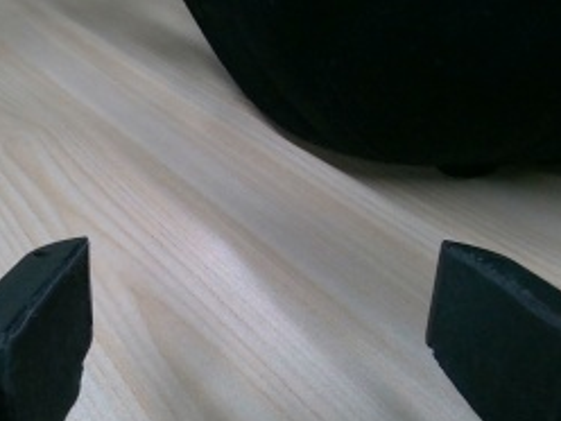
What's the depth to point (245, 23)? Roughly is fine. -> 6 in
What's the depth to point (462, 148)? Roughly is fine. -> 6 in
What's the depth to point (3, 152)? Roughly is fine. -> 8 in
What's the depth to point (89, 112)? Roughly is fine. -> 8 in
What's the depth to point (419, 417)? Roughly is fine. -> 5 in
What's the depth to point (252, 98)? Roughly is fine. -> 7 in
